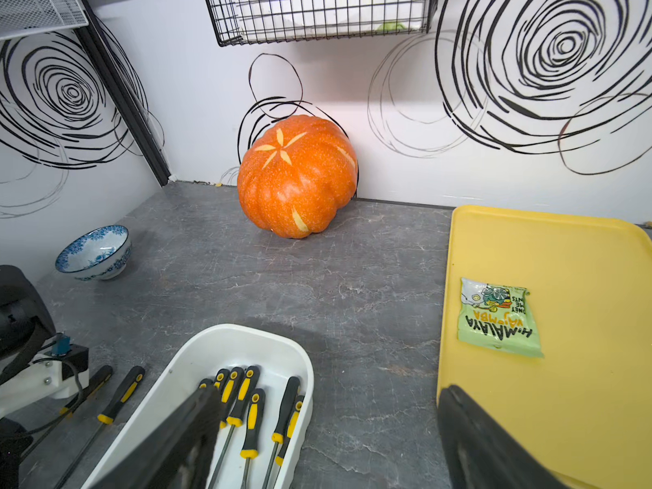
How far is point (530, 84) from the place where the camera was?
0.417 metres

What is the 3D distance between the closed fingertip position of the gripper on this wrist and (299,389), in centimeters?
24.8

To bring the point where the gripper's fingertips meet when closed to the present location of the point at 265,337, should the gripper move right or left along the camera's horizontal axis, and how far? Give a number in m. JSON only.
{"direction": "left", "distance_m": 0.071}

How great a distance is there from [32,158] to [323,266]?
63.6cm

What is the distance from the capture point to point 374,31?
0.292 meters

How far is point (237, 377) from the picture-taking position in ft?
1.086

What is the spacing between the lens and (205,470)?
0.278ft

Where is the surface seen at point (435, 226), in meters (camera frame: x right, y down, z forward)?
(0.202, -0.031, 0.501)

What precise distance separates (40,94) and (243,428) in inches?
28.87

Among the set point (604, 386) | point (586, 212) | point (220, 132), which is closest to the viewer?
point (604, 386)

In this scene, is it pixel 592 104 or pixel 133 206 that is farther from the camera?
pixel 133 206

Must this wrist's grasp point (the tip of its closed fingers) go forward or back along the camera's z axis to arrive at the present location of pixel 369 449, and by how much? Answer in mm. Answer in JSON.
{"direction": "forward", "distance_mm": 181}

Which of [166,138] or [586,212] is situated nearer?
[586,212]

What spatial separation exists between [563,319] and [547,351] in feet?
0.182

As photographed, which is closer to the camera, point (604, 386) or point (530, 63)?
point (604, 386)

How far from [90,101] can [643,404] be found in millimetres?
1047

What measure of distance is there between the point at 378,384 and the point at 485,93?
0.450 m

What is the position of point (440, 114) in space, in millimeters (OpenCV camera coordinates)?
(204, -216, 484)

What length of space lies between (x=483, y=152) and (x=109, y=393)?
0.672m

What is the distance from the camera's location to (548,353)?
0.313 meters

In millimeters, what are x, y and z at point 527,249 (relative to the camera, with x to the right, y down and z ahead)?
(317, 7, 426)

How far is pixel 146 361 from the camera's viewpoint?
384 millimetres

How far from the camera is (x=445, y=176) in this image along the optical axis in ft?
1.769

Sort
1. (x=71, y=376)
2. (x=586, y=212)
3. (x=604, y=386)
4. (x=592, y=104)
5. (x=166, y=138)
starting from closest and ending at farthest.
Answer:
(x=604, y=386), (x=71, y=376), (x=592, y=104), (x=586, y=212), (x=166, y=138)

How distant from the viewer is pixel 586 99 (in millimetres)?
403

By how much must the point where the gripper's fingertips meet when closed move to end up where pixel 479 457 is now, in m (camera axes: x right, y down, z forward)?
(0.039, 0.002, -0.023)

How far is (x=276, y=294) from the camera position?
43.9cm
